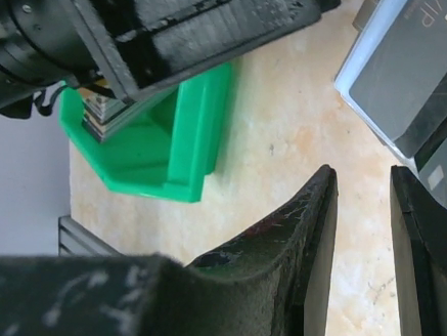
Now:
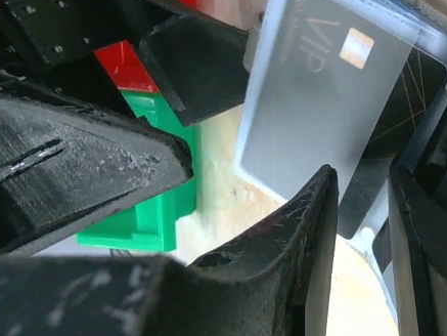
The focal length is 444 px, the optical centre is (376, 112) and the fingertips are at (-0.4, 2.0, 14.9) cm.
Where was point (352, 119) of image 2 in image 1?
[436, 64]
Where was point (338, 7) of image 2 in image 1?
out of view
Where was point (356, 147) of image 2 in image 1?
[435, 81]
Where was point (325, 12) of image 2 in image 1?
out of view
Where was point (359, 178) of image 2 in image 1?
[430, 107]
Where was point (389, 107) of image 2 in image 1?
out of view
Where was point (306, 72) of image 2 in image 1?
[420, 26]
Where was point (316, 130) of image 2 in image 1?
[413, 67]
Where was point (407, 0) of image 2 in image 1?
out of view
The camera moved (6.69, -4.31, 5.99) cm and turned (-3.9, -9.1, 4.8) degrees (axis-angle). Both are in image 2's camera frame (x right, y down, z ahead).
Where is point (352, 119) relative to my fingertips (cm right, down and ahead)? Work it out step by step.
In image 1: (436, 64)
Lens distortion: small
Without the rotation = (436, 64) rotated by (3.9, 9.1, -4.8) degrees = (505, 23)
Disparity in x = 505 - 352 = 153 px
Pixels from centre = 505 - 376 = 129 px
Depth = (focal length * move right - pixels from centre * move ahead) / disparity = (444 * 6.69 - 129 * 5.99) / 153 = (2970.36 - 772.71) / 153 = 2197.65 / 153 = 14.4 cm
Right of the camera = (x - centre x) * depth / focal length = (352 - 376) * 14.4 / 444 = -0.8 cm
Down from the camera = (y - centre y) * depth / focal length = (119 - 112) * 14.4 / 444 = 0.2 cm
Offset = (right, down, depth) - fingertips = (-0.8, 0.2, 14.4) - (-0.4, 2.0, 14.9) = (-0.4, -1.8, -0.5) cm
Between the fingers? maybe
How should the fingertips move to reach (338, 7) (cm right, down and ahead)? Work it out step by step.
In image 1: out of view, so can't triangulate
Estimated depth ~ 13.0 cm
Right of the camera = (x - centre x) * depth / focal length = (338 - 376) * 13.0 / 444 = -1.1 cm
Down from the camera = (y - centre y) * depth / focal length = (7 - 112) * 13.0 / 444 = -3.1 cm
Offset = (right, down, depth) - fingertips = (-1.1, -3.1, 13.0) - (-0.4, 2.0, 14.9) = (-0.7, -5.1, -1.9) cm
Between the fingers? no
